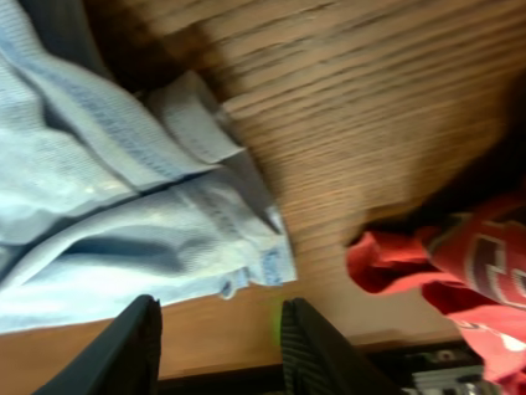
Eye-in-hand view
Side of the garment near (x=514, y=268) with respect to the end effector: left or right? Right.
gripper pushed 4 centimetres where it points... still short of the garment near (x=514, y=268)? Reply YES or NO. NO.
